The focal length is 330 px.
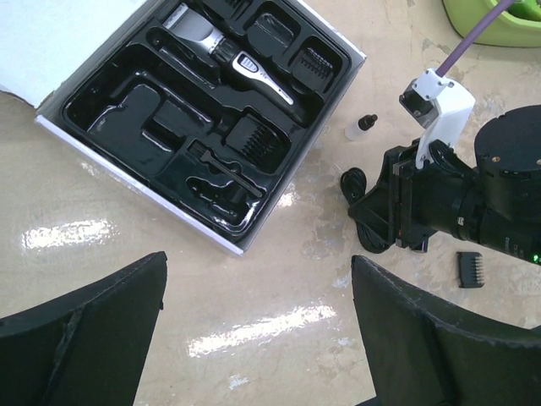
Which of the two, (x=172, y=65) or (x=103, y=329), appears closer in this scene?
(x=103, y=329)

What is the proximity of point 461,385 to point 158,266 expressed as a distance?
11.2cm

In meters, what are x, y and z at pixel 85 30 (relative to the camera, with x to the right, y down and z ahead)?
(-0.167, -0.153, 0.286)

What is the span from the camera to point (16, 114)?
1.024 ft

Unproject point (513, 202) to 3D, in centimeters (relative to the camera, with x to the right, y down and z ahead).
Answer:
(15.4, -0.2, 21.2)

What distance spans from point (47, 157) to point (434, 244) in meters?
0.468

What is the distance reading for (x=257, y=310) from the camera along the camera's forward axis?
35.8 cm

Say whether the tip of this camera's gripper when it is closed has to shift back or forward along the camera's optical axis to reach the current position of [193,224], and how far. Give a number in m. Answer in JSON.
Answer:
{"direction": "forward", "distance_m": 0.143}

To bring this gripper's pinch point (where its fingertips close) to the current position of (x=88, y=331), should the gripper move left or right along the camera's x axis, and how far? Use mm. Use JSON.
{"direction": "left", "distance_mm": 40}

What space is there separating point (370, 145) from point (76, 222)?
0.356 m

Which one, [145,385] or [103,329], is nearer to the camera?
[103,329]

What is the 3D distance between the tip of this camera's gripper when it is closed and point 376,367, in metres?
0.064

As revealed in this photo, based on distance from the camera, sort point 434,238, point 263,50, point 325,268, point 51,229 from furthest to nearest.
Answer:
point 434,238, point 325,268, point 263,50, point 51,229

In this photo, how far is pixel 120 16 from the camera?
29.7cm

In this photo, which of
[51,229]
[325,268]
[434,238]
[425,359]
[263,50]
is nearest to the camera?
[425,359]

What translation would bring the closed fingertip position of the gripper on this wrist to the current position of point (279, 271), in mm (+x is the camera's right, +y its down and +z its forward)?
(12, 50, 225)

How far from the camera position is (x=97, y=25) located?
0.290 m

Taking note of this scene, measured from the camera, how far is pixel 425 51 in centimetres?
50.0

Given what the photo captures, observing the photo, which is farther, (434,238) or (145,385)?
(434,238)

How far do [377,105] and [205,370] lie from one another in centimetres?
39.2

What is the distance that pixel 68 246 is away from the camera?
1.016 ft

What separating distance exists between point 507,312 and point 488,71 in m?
0.384

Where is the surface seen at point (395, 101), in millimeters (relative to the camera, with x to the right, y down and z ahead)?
(169, -148, 465)

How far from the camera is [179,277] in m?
0.338

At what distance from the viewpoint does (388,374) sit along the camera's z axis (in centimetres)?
10.1

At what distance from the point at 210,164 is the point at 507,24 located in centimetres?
46.6

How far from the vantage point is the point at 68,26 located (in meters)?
0.283
